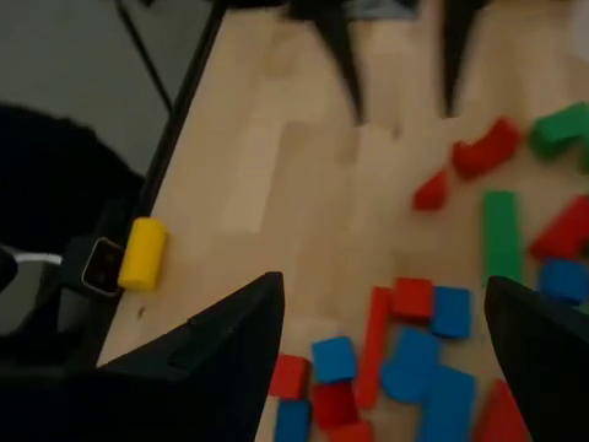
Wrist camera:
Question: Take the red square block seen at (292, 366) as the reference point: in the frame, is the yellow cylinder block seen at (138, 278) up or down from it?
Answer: up

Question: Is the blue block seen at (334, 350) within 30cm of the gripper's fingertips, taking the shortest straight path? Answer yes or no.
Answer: Yes.

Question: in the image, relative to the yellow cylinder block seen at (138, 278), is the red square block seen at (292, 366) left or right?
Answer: right

